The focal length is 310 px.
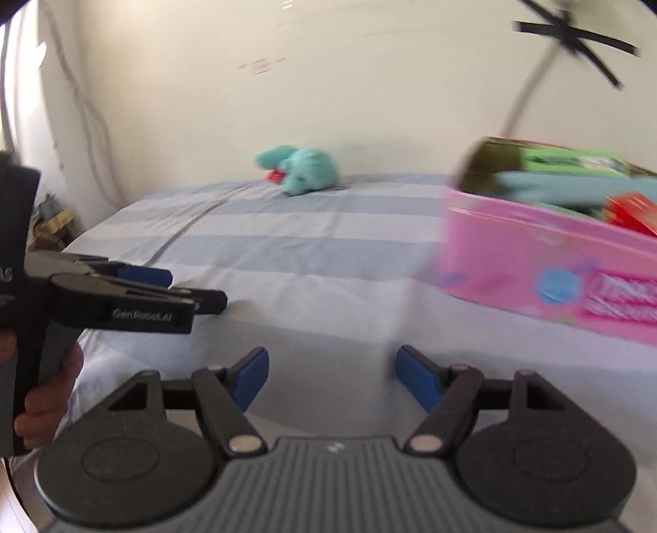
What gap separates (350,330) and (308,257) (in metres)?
0.091

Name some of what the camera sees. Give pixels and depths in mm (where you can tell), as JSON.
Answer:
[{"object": "green packet", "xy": [575, 158]}, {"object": "pink box", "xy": [550, 262], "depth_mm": 140}, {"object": "red packet", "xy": [632, 209]}]

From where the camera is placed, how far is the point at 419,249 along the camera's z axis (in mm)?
232

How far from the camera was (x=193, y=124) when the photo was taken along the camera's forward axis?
512 mm

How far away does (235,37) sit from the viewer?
1.256ft

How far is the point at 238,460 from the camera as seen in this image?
0.050 meters

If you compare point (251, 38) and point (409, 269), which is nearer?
point (409, 269)

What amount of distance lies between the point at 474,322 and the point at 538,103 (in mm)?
399

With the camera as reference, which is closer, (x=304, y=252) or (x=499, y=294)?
(x=499, y=294)

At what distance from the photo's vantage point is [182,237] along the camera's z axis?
0.323 m

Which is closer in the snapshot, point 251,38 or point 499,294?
point 499,294

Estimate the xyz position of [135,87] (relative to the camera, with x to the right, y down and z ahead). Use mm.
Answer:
(-457, -446, 477)

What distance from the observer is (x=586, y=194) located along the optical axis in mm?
184

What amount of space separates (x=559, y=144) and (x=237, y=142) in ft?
1.839

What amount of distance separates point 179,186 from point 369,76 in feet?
1.566

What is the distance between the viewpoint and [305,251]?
0.252 meters

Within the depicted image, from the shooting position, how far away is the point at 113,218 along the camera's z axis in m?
0.482

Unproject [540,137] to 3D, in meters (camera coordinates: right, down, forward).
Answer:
(0.312, -0.222, 0.353)
